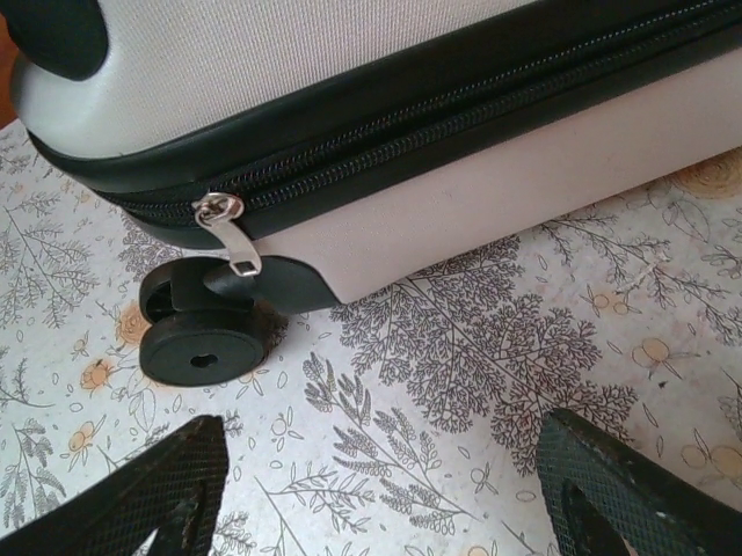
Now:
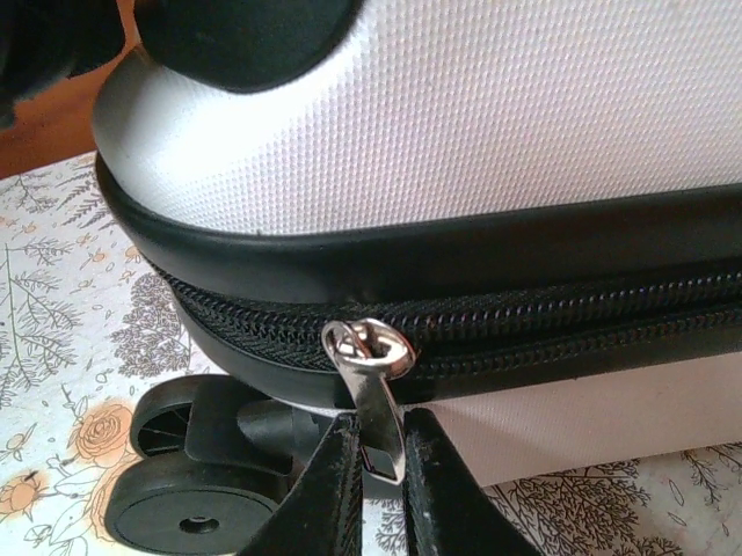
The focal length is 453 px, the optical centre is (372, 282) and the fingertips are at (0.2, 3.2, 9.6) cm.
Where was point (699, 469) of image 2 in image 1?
[560, 243]
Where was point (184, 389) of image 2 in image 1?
[163, 272]
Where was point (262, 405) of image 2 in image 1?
[218, 270]
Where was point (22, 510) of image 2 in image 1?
[102, 383]
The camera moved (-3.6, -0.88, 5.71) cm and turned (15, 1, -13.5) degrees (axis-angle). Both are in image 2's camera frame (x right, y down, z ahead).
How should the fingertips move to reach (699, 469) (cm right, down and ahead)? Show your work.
Match in image 1: (560, 243)
Lens distortion: small
Without the rotation = (560, 243) rotated by (-15, -1, 13.5) degrees = (545, 407)
Shift in x = 545 - 699 = -154 px
Pixels from centre = 545 - 372 = 173 px
Depth = (focal length * move right - pixels from centre * move ahead) / shift = (453 * (-3.6) - 173 * 5.71) / (-154) = (-1630.8 - 987.83) / (-154) = -2618.63 / (-154) = 17.0 cm
Right of the camera ~ 12.4 cm
Down from the camera ~ 7.1 cm
Offset = (right, down, depth) - fingertips = (12.4, 7.1, 17.0) - (0.2, 3.2, 9.6) = (12.2, 3.9, 7.4) cm
Is that point where the fingertips would close? no
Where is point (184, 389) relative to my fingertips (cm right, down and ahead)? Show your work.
Match in image 1: (163, 272)
Lens distortion: small
Without the rotation = (163, 272) rotated by (-15, -1, 13.5) degrees = (144, 340)
Shift in y = 340 - 389 = -49 px
Pixels from centre = 340 - 282 = 58 px
Depth = (focal length * move down - pixels from centre * move ahead) / shift = (453 * (-0.88) - 58 * 5.71) / (-49) = (-398.64 - 331.18) / (-49) = -729.82 / (-49) = 14.9 cm
Right of the camera = (x - centre x) * depth / focal length = (184 - 372) * 14.9 / 453 = -6.2 cm
Down from the camera = (y - centre y) * depth / focal length = (389 - 282) * 14.9 / 453 = 3.5 cm
Offset = (right, down, depth) - fingertips = (-6.2, 3.5, 14.9) - (0.2, 3.2, 9.6) = (-6.4, 0.3, 5.3) cm
Is that point where the fingertips would close? no
